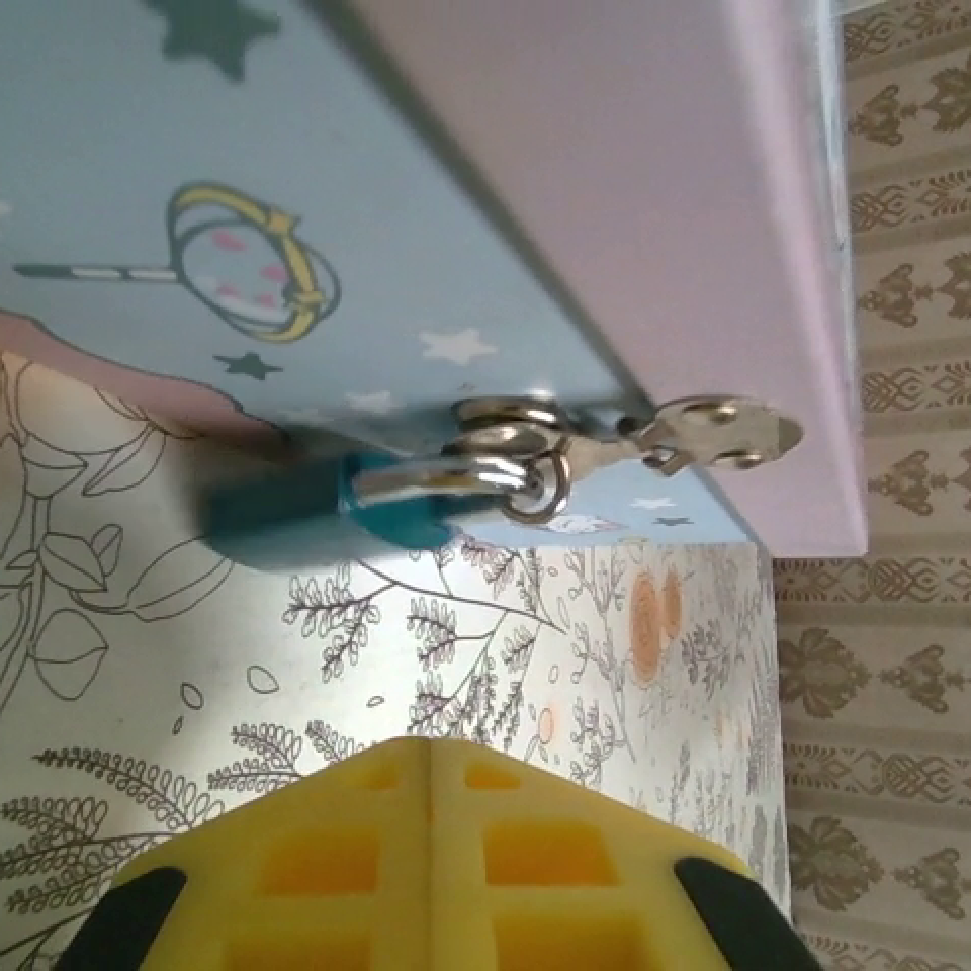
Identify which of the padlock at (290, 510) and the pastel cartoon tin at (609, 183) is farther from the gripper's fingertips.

The pastel cartoon tin

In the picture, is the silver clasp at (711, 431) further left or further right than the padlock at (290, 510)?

Right

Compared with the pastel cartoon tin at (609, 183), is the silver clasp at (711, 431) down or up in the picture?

Down

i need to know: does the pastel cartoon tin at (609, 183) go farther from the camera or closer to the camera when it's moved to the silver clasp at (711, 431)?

Farther

